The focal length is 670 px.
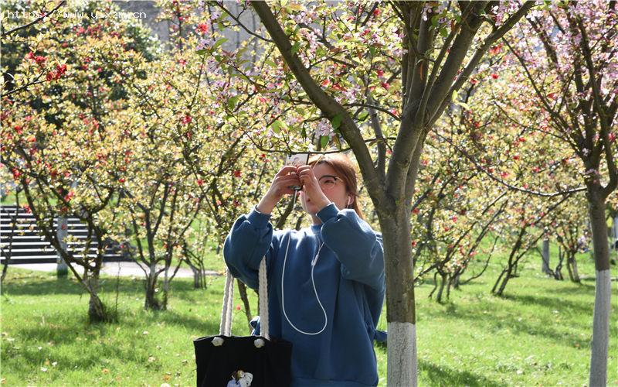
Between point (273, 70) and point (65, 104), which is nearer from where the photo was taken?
point (273, 70)

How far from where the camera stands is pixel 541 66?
248 inches

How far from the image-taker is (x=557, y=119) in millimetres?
5895

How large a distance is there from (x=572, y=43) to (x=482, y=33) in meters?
0.93

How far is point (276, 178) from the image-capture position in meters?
2.52

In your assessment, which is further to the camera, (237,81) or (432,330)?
(432,330)

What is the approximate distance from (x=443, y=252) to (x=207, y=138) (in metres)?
5.98

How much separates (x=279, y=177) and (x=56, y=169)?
6536mm

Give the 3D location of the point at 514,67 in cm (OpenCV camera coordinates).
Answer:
(220, -135, 717)

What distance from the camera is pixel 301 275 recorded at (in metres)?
2.55

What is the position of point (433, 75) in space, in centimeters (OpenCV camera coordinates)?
(52, -50, 281)

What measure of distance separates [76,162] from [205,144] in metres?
2.65

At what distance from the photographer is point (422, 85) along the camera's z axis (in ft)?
9.73

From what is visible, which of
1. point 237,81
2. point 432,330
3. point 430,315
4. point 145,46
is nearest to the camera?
point 237,81

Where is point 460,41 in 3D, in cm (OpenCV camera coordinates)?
(66, -66, 290)

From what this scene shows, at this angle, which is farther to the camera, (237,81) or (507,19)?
(237,81)

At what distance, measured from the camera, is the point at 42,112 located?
28.0ft

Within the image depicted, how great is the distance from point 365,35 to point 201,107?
167 inches

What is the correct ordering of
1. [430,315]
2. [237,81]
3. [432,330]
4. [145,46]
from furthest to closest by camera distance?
[145,46] → [430,315] → [432,330] → [237,81]

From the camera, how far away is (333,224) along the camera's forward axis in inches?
94.0

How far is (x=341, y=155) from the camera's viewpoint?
2.80m

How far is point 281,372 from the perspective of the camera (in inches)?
93.6

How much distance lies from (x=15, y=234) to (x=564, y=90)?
764 inches
